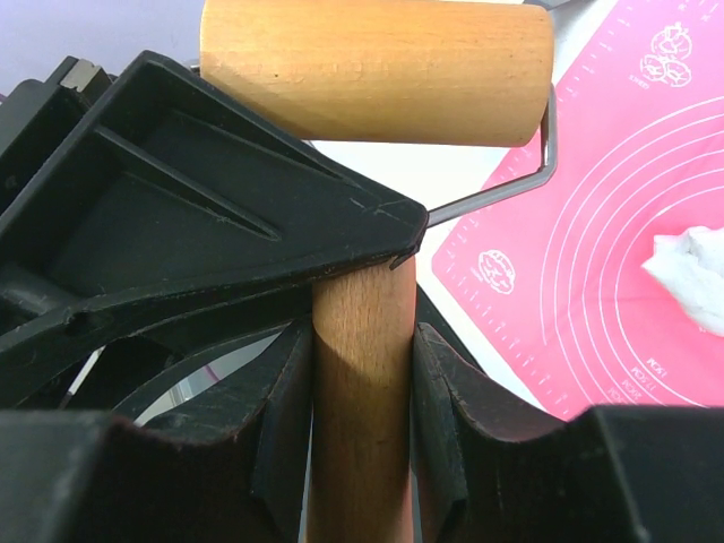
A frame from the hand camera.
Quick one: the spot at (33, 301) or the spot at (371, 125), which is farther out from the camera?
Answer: the spot at (371, 125)
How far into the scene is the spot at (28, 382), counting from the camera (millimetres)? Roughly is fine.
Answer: 106 mm
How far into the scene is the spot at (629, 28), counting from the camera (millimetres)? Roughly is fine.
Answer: 357 mm
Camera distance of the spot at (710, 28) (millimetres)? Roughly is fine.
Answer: 318 mm
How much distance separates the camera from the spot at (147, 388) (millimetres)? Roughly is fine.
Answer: 150 mm
